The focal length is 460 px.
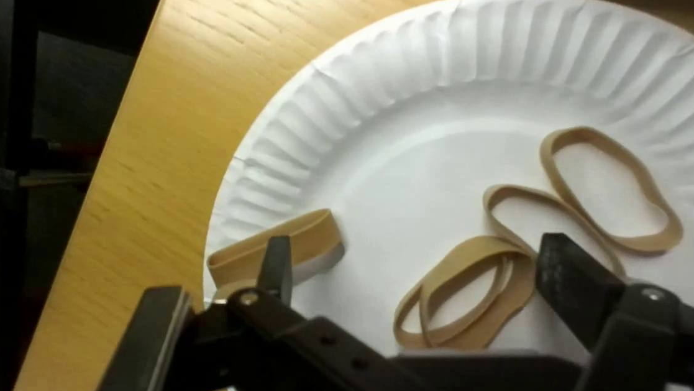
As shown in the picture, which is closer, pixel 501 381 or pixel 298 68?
pixel 501 381

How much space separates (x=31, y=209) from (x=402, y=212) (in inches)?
7.93

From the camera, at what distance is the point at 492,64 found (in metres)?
0.17

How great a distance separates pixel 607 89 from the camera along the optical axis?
0.538ft

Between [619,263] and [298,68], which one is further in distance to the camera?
[298,68]

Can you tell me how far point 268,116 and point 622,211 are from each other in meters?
0.14

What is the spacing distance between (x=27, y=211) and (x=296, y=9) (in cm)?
18.1

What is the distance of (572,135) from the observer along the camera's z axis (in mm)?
168

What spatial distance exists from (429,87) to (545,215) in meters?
0.07

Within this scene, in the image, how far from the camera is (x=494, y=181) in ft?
0.58

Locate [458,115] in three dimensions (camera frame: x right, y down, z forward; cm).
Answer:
(4.3, -3.1, 17.7)

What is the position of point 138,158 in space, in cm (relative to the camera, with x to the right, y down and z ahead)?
(-9.7, -1.7, 21.1)

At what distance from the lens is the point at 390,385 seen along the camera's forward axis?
0.254 ft

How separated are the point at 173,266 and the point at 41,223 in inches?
3.54

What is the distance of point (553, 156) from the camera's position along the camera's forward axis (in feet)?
0.56

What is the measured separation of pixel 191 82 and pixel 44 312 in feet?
0.47

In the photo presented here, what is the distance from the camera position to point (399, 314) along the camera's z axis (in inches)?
7.41

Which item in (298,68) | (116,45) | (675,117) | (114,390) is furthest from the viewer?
(116,45)

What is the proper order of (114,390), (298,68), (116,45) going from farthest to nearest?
(116,45)
(298,68)
(114,390)

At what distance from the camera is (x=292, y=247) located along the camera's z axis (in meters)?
0.18

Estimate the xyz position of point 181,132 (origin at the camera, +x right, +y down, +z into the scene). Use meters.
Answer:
(-0.075, -0.028, 0.205)

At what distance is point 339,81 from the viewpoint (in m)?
0.18

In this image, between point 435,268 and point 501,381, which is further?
point 435,268
